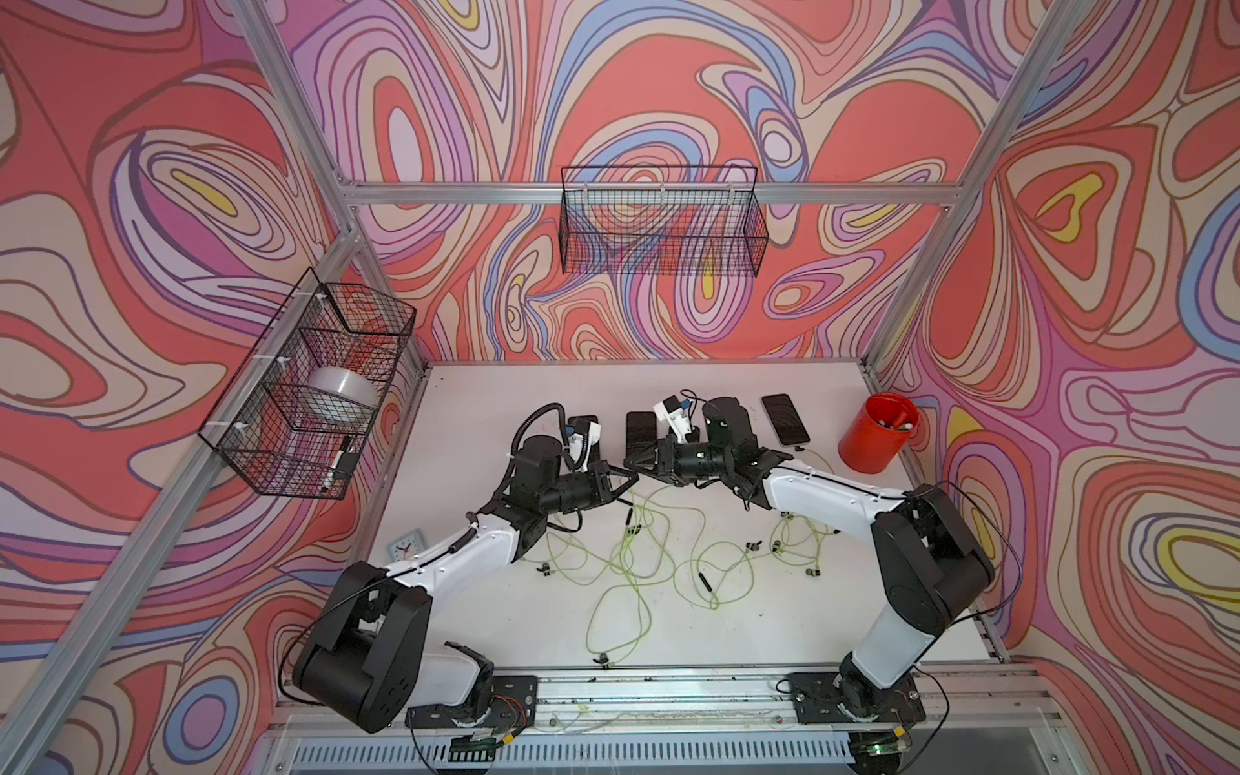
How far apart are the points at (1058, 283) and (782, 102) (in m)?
0.53
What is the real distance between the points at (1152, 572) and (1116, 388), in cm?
23.9
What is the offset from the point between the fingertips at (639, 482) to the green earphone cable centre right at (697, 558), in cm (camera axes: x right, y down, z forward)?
11.3, 15.8, 8.5
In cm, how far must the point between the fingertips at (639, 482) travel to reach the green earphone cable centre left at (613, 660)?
29.9
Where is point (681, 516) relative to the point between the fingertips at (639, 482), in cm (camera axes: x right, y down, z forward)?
8.9, 9.0, 14.2
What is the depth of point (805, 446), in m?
1.06
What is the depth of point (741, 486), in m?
0.68
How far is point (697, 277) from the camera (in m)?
1.09
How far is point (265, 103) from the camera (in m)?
0.74
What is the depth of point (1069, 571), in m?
0.71
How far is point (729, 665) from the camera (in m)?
0.80
